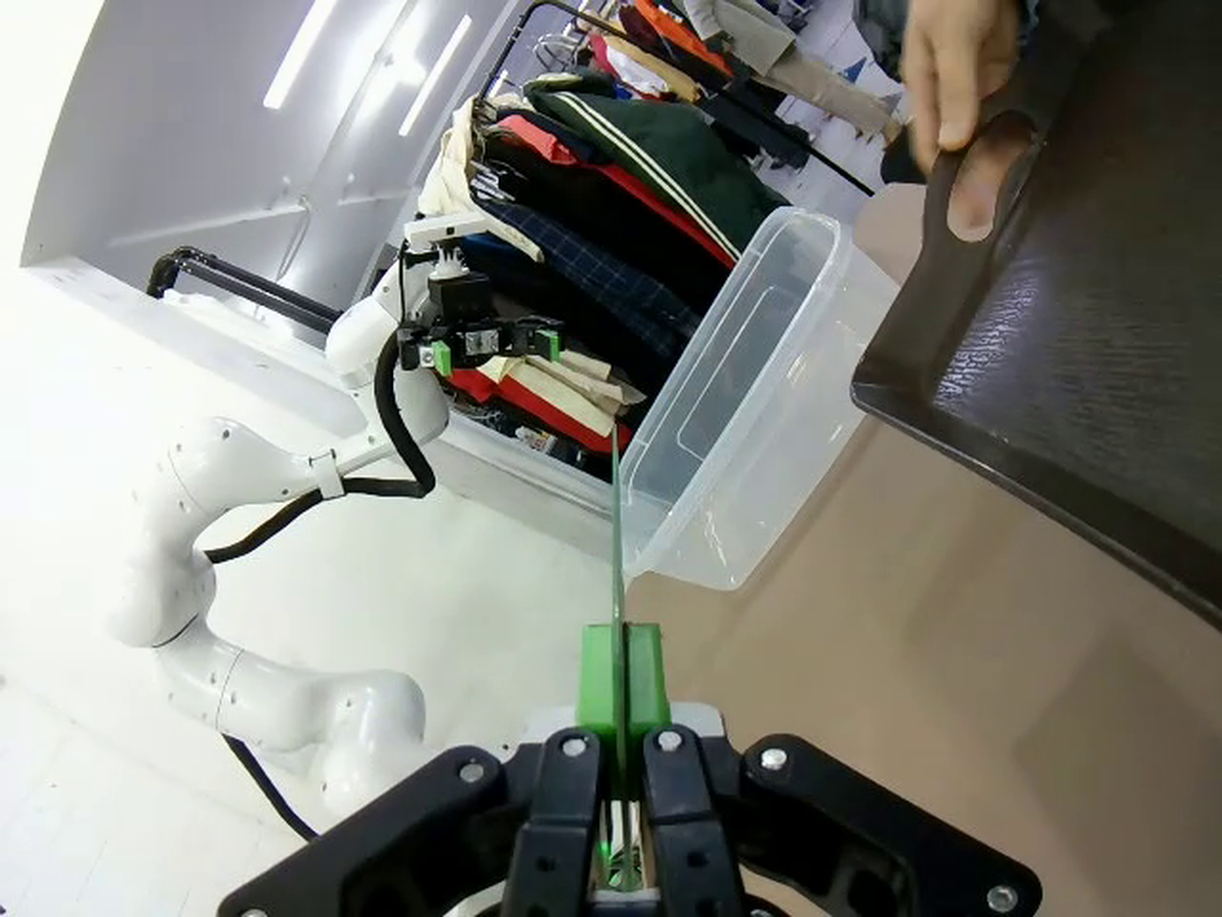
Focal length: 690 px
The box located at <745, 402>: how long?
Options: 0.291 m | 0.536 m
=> 0.291 m
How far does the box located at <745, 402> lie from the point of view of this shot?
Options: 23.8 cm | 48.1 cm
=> 48.1 cm
